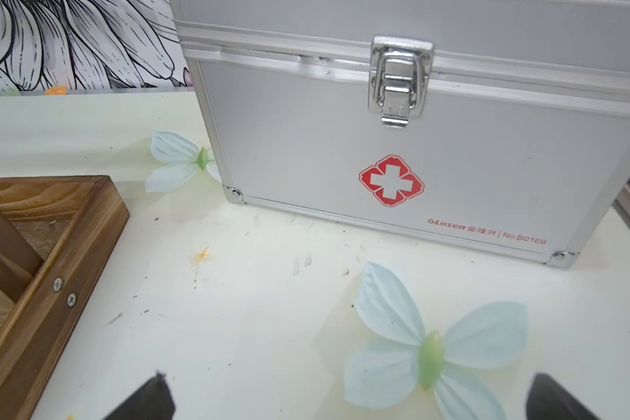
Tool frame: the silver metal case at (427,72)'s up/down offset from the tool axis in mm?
55 mm up.
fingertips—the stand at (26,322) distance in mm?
Approx. 182 mm.
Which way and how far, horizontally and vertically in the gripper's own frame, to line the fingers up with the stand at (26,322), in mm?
162 mm left; 49 mm down.
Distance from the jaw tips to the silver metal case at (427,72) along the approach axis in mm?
Approx. 118 mm.
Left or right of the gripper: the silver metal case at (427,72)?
Right.
